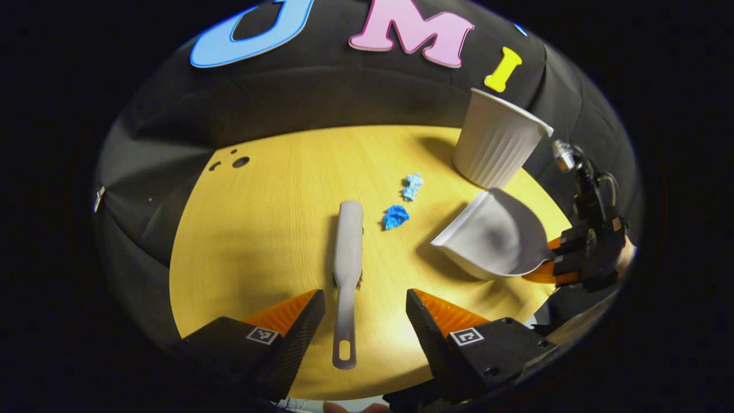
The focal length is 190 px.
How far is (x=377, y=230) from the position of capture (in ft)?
1.023

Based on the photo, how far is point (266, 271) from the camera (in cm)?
24.1

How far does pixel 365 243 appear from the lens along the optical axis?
29.3cm

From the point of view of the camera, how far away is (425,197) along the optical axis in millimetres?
375

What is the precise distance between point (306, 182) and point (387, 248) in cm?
22.8

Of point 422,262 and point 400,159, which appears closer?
point 422,262

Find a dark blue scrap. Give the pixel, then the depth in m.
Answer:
(395, 217), 0.314 m

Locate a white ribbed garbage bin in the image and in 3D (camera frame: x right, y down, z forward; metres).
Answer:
(496, 140), at (0.279, -0.169, 0.295)

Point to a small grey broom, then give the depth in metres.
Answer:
(348, 258), 0.214 metres

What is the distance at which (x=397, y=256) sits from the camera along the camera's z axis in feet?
0.922

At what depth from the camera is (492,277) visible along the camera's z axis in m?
0.203

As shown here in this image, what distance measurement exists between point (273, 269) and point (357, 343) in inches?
6.92

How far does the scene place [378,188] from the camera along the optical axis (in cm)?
37.8

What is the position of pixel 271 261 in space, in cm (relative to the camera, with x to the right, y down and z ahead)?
(-15.1, 9.2, 25.3)

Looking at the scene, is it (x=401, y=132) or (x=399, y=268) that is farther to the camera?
(x=401, y=132)

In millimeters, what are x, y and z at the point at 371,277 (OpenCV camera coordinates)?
(8, 114, 255)

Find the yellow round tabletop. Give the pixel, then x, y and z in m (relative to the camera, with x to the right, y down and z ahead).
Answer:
(258, 229), at (-0.194, 0.040, 0.286)

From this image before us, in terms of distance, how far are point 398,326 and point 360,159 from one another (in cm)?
40.5

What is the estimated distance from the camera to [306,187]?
36.0 centimetres

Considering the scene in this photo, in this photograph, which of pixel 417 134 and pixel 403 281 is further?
pixel 417 134

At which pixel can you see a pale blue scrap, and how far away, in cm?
[412,186], 36.9 cm

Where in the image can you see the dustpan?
(493, 235)

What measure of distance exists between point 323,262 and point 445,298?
20.0 centimetres
